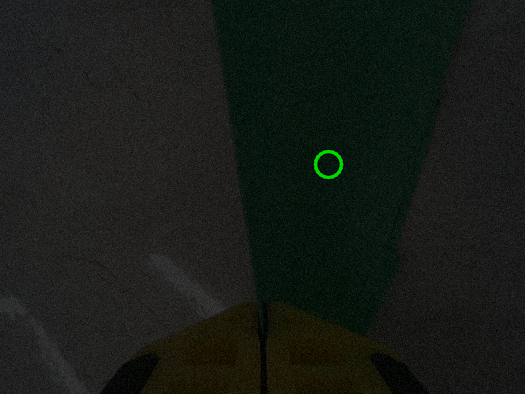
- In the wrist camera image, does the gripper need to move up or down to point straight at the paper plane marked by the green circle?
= up
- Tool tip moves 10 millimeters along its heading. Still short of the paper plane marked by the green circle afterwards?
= yep
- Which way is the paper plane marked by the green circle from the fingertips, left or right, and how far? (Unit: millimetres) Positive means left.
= -20
